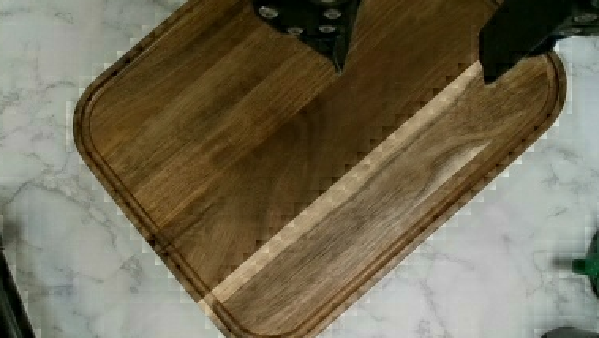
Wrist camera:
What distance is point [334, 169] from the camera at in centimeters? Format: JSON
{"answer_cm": 44.2}
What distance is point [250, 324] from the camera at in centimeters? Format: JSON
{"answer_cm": 43.1}
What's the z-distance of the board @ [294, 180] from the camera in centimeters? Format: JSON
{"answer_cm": 44.4}
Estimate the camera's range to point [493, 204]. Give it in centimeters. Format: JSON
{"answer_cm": 43.9}
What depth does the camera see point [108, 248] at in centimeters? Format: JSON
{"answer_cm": 46.4}
